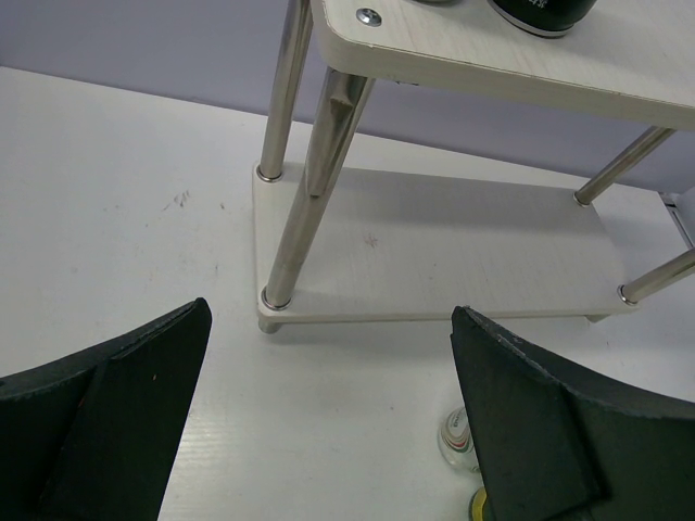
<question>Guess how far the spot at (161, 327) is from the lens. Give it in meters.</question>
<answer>0.115 meters</answer>
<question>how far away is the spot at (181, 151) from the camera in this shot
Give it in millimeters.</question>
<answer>551 millimeters</answer>
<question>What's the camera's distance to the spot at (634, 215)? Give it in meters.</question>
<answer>0.756 meters</answer>
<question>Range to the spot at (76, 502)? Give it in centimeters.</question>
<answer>7.9 centimeters</answer>
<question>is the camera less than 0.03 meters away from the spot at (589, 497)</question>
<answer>no</answer>
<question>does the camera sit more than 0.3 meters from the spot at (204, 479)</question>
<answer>yes</answer>
